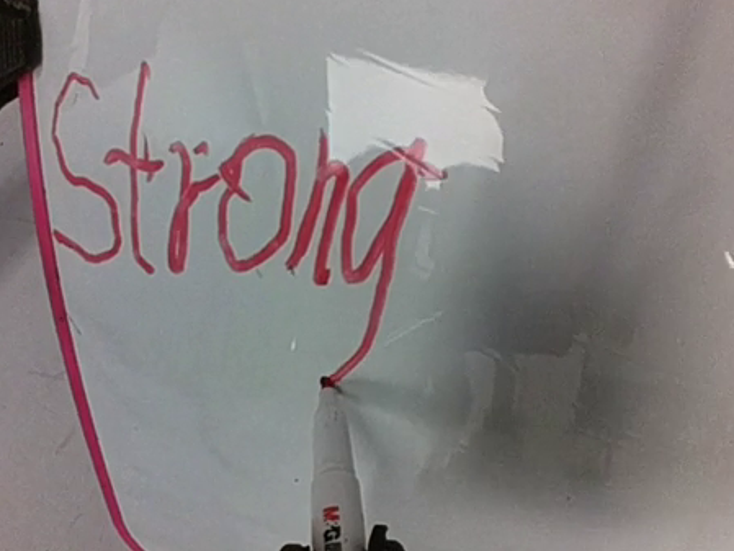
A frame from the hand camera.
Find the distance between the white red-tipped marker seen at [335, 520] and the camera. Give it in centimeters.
The white red-tipped marker seen at [335, 520] sits about 9.6 centimeters away.
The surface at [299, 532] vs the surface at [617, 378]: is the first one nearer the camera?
No.
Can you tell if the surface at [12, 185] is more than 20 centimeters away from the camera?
Yes.
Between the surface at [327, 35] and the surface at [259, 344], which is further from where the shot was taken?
the surface at [259, 344]
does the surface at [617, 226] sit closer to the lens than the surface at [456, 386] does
Yes.
